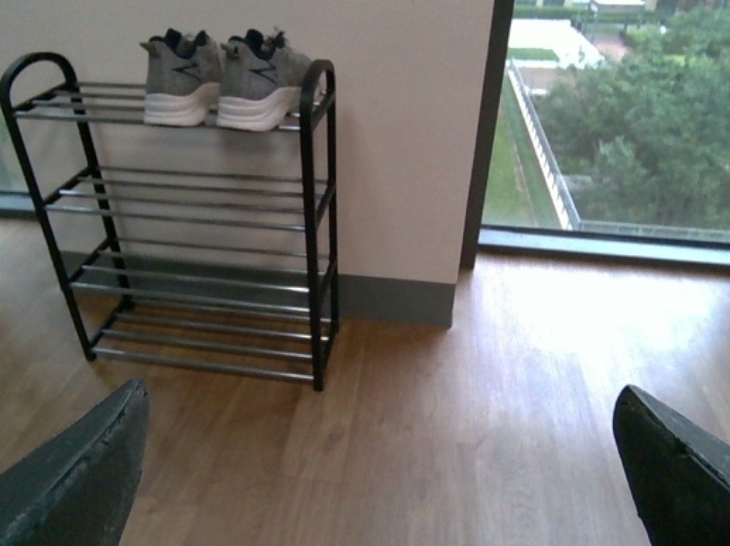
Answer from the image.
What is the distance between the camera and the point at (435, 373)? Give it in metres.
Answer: 1.111m
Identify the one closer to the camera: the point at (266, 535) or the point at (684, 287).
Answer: the point at (266, 535)
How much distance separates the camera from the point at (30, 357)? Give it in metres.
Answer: 1.151m
